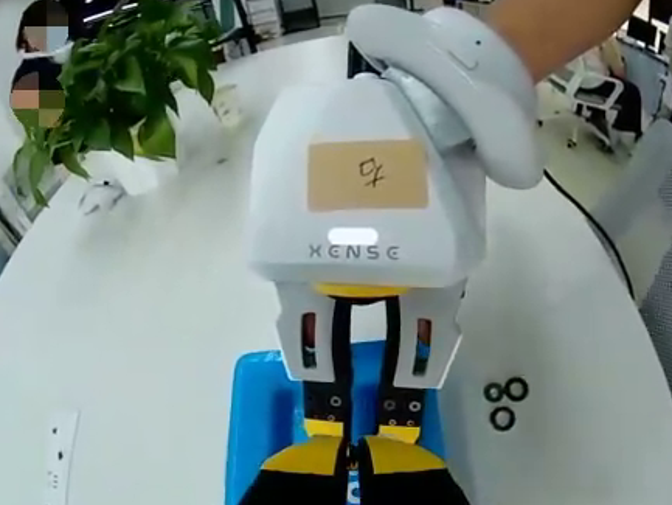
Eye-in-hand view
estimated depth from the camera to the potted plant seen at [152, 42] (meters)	0.287
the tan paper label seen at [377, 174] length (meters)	0.025
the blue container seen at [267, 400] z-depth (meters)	0.221
